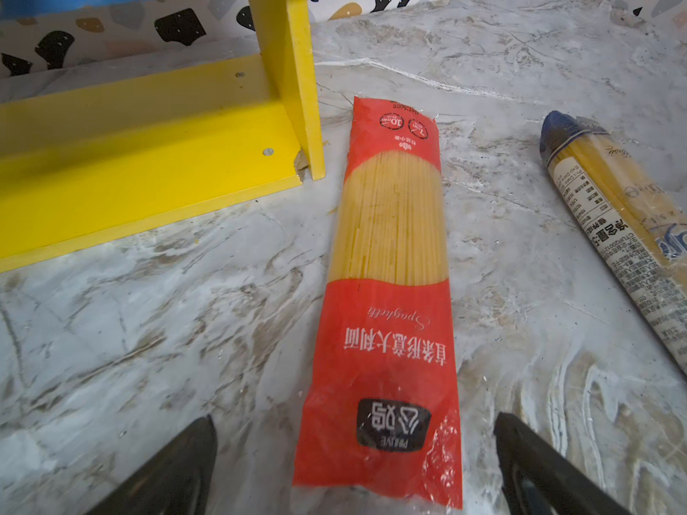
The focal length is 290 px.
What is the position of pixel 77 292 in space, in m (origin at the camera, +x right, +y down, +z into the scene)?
(-0.192, 0.024, 0.218)

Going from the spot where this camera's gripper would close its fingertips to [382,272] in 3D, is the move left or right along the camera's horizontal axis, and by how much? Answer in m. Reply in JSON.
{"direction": "right", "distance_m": 0.021}

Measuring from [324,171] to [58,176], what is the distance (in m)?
0.228

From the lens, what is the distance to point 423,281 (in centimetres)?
18.4

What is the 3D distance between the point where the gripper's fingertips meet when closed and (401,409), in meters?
0.061

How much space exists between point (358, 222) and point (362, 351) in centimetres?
8.5

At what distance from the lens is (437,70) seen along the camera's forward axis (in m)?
0.353

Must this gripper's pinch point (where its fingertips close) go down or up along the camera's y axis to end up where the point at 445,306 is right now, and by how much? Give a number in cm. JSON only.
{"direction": "up", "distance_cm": 2.5}

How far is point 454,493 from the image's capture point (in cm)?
14.0

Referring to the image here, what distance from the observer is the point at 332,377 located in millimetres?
153

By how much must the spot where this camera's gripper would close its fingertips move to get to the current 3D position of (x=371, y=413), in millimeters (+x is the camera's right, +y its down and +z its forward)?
(10, 18, 49)

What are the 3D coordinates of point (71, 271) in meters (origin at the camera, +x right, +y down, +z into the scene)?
(-0.204, 0.010, 0.228)

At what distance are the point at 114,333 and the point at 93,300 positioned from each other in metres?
0.034

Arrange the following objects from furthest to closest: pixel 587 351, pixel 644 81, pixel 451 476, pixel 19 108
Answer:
pixel 644 81 → pixel 19 108 → pixel 587 351 → pixel 451 476

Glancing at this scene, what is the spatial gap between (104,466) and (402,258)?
0.204 metres

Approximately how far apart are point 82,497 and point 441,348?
0.687ft

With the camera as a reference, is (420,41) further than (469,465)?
Yes

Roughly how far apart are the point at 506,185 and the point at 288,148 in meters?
0.201

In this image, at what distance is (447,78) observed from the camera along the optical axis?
0.344 m

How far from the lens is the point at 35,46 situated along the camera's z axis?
0.383 m

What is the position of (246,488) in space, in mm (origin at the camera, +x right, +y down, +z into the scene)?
(-52, 116, 154)

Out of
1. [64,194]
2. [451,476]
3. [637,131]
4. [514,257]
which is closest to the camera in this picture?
[451,476]

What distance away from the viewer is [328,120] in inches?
12.19

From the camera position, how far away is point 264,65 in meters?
0.341

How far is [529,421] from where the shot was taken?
16.2cm

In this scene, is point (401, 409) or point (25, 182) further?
point (25, 182)

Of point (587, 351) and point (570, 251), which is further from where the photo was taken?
point (570, 251)
